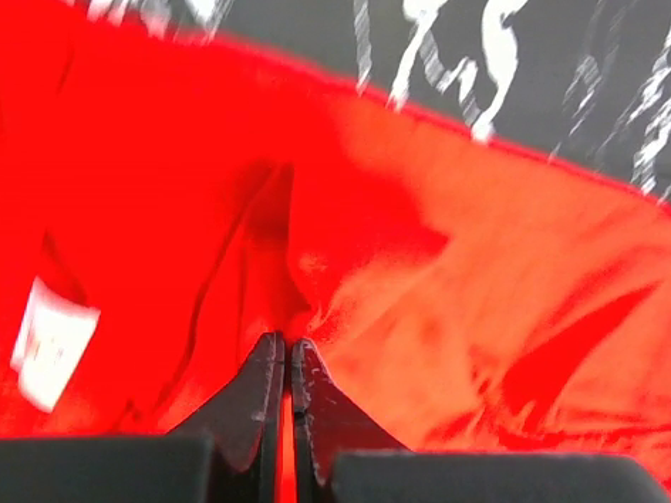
Input: Which one is less deep in the scene, the surface at (205, 166) or the surface at (640, 334)?
Output: the surface at (205, 166)
Input: Which one is less deep in the scene, the surface at (121, 211) or the surface at (455, 101)?
Output: the surface at (121, 211)
Input: Which one is less deep in the scene, the surface at (212, 127) or the surface at (640, 294)?
Output: the surface at (212, 127)
